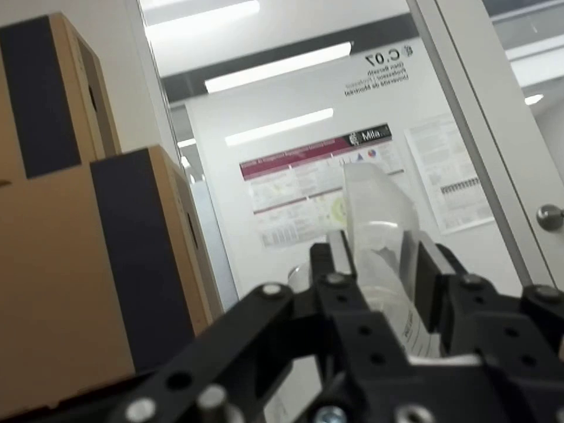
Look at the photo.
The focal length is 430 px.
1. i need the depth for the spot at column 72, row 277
Approximately 38.4 in.
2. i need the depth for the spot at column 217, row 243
Approximately 84.7 in.
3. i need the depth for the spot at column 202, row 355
Approximately 3.8 in.
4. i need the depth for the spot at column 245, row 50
Approximately 92.3 in.
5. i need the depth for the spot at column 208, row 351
Approximately 3.8 in.
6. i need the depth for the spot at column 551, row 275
Approximately 58.1 in.
